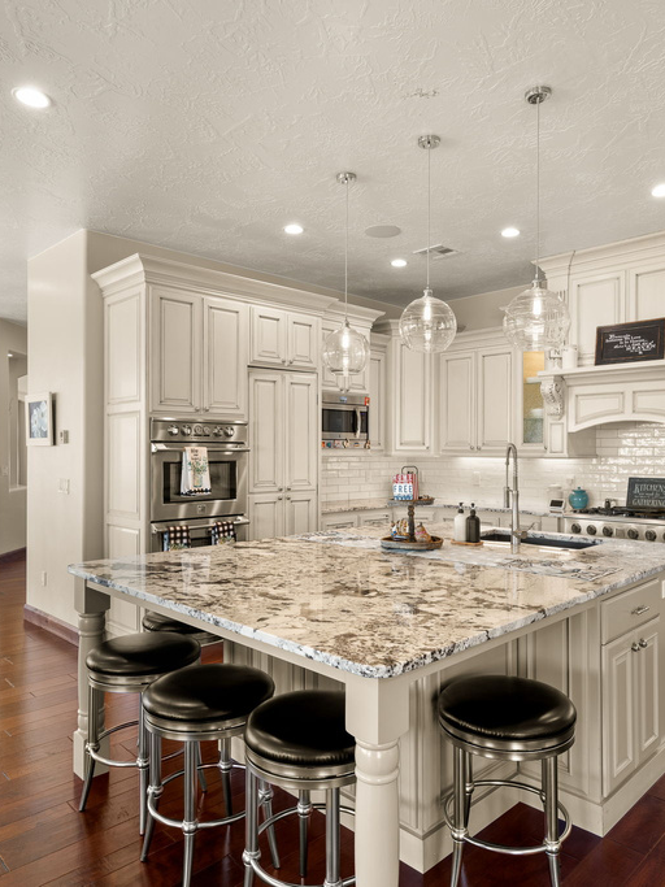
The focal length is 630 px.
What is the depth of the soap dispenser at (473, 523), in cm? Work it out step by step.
Edges: (473, 503), (472, 543)
Actual size ~ 20.0 cm
Size in pixels = sqrt((473 - 472)**2 + (543 - 503)**2) = 40 px
Distance = focal length * actual size / size in pixels = 630 * 20.0 / 40 = 315.0 cm
